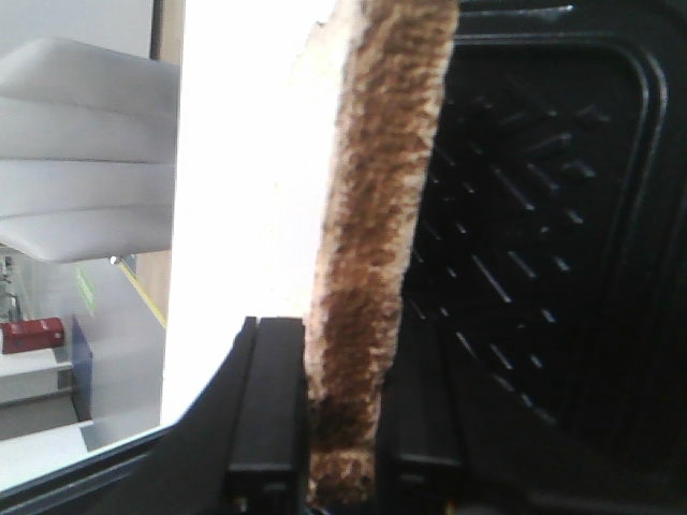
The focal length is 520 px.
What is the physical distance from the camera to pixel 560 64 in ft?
0.417

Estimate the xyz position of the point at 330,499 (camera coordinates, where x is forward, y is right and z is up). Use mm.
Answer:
(97, -3, -49)

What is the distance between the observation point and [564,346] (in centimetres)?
12.9

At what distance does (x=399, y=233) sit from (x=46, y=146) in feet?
4.385

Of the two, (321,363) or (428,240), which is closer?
(321,363)

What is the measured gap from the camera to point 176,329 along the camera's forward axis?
516 mm

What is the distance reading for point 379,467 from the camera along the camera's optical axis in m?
0.088

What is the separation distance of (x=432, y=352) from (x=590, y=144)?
63 mm

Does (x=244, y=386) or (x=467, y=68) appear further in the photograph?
(x=467, y=68)

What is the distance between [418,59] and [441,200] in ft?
0.285

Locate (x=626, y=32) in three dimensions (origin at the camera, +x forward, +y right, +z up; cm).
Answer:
(11.3, 6.0, 4.3)

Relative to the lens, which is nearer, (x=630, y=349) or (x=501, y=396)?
(x=501, y=396)

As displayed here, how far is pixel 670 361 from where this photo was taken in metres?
0.110

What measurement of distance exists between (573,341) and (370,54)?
88mm

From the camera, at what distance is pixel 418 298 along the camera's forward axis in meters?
0.174

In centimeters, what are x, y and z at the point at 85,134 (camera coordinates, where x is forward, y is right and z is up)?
(123.4, -60.3, 23.0)

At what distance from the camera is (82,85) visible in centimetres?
117.1

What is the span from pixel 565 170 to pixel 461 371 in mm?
63

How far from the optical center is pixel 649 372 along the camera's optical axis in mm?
113

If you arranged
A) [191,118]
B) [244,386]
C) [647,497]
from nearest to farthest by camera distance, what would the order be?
[647,497]
[244,386]
[191,118]

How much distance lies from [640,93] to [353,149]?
0.070 m

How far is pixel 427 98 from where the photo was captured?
8.1 centimetres

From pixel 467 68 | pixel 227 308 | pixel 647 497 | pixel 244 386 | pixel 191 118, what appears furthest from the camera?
pixel 191 118
